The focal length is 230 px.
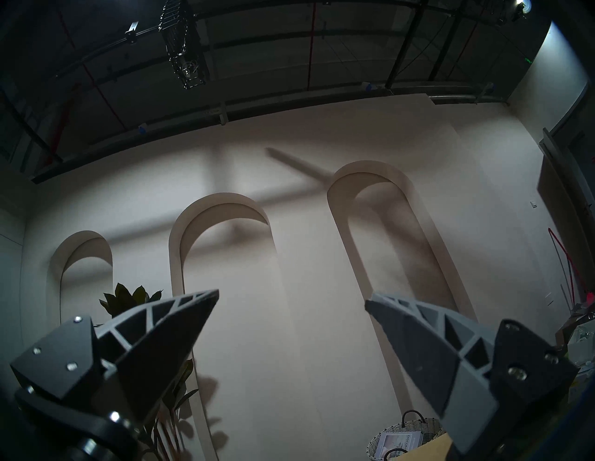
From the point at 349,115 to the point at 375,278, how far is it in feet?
5.281

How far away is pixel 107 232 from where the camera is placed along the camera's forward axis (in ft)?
5.573

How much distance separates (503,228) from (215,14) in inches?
108.20

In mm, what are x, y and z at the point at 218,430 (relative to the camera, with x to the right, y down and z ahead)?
(-535, 1404, 1359)

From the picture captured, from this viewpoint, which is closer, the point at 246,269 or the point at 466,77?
the point at 246,269

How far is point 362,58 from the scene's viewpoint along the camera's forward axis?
3.676 m

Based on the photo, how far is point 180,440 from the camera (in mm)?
1154

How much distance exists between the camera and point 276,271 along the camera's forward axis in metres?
1.790

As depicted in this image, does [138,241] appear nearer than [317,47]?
Yes

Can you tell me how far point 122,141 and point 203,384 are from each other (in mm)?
2322

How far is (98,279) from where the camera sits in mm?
1721

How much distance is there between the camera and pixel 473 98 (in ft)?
8.672

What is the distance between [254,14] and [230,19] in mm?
330

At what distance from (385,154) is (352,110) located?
2.045ft

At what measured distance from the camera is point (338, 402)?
1.304 meters

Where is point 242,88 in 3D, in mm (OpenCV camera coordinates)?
(-894, -2429, 3644)

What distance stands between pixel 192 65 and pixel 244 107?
148.5cm

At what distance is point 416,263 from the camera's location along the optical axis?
71.73 inches

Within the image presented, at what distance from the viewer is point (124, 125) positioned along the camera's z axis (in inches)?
134.82

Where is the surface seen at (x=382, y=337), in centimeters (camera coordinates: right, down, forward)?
(65.0, 78.6, 159.5)

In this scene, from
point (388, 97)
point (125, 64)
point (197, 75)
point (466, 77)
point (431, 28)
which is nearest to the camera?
point (197, 75)

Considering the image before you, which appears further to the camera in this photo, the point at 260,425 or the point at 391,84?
the point at 391,84

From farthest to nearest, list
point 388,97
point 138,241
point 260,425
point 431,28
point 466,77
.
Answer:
point 466,77 → point 431,28 → point 388,97 → point 138,241 → point 260,425
